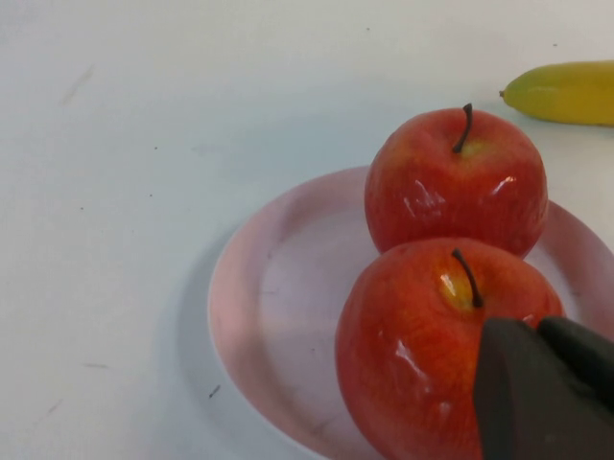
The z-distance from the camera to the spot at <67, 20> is 0.567 meters.
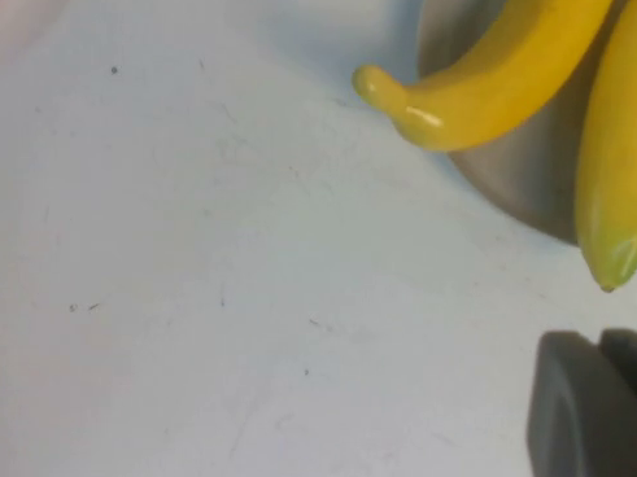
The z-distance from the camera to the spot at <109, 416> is 0.401 meters.
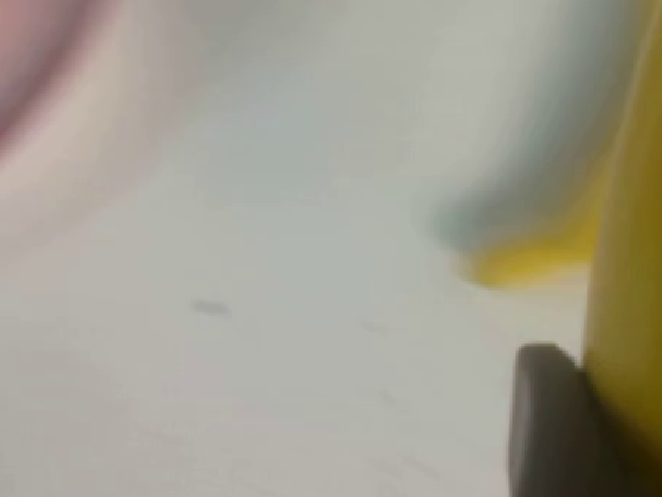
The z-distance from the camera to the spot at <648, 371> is 0.096 meters.
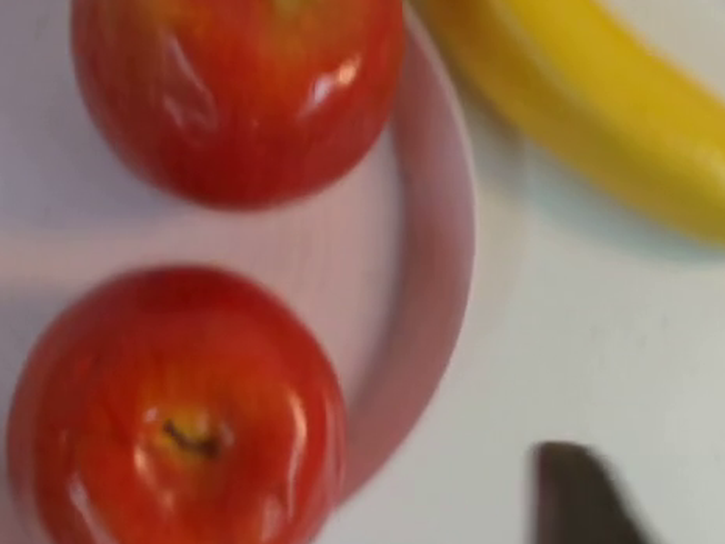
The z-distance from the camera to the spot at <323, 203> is 0.290 meters.
